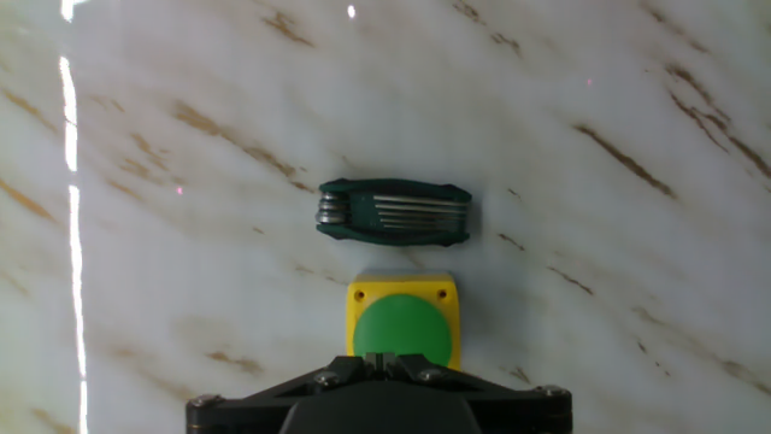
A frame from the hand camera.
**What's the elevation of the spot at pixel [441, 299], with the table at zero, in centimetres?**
It's 6.2 cm up.

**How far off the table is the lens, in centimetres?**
The camera is at 41.1 cm.

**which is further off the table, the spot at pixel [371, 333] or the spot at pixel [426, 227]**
The spot at pixel [371, 333] is higher.

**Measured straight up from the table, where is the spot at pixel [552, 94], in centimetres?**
It's 0.0 cm up.

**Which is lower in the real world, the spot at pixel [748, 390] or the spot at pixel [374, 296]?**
The spot at pixel [748, 390] is lower.

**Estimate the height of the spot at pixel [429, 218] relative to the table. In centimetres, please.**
It's 1.7 cm up.

